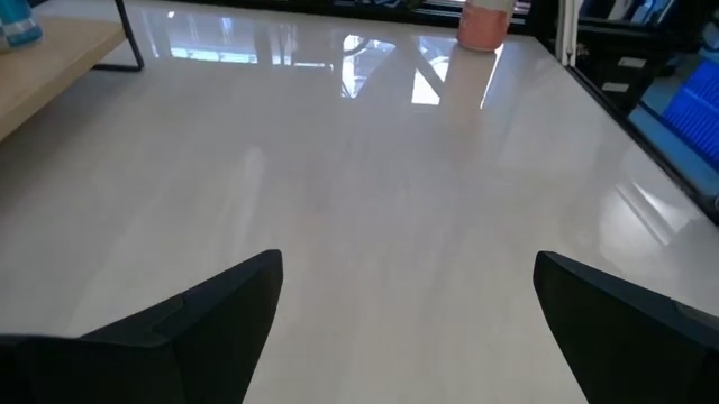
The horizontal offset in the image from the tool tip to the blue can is 27.9 cm left.
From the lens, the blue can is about 28.4 cm away.
